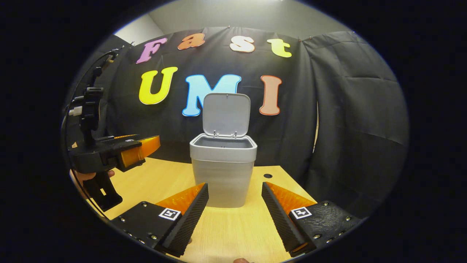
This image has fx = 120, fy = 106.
Input: How wide is the bin lid, so I know how far to open the claw (cm)? Reply in plain English.
Output: Something like 19.2 centimeters.
Input: what depth is the bin lid at
Use cm. Reply in plain English.
Output: Looks like 45.2 centimeters.
